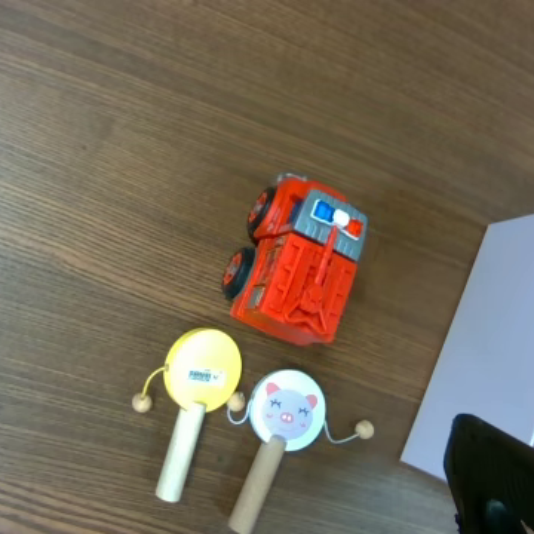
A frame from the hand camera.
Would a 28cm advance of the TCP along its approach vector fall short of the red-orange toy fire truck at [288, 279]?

no

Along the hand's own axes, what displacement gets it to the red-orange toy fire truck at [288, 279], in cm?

You'd move 3.6cm to the right, 4.1cm down and 14.8cm forward.

